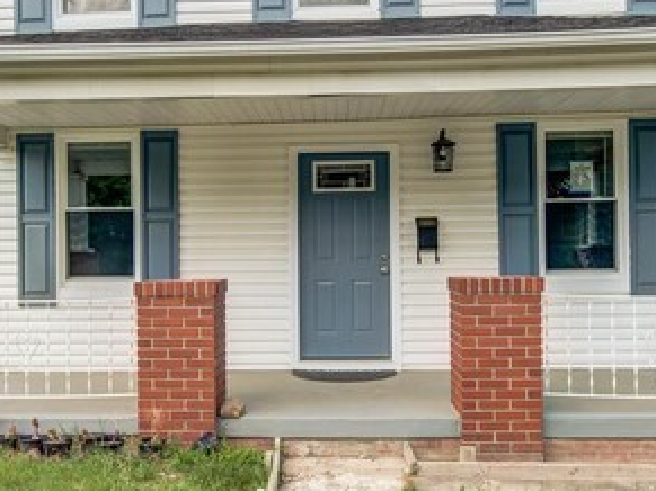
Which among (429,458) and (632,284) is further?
(632,284)

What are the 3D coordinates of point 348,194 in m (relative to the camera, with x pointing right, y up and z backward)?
(0.19, 0.49, -6.79)

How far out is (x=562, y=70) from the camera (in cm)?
508

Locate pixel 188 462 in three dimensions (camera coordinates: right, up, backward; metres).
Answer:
(-0.90, -1.38, -4.68)

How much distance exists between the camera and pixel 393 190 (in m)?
6.73

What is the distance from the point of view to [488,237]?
266 inches

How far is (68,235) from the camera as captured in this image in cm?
680

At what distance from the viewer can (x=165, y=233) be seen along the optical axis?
6.73 m

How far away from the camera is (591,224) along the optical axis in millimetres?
6730

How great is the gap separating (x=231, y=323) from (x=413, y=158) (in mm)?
2306

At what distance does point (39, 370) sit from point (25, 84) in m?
2.87

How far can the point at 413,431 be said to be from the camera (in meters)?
4.96

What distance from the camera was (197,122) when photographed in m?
6.64

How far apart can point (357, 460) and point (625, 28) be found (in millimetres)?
3453

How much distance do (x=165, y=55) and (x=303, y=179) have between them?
7.05 feet

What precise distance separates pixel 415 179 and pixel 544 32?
2114 millimetres

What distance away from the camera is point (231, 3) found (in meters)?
6.61

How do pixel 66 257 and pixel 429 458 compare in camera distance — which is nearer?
pixel 429 458

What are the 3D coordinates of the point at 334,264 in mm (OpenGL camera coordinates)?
(57, -165, -6804)

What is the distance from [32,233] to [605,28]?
5.18 metres
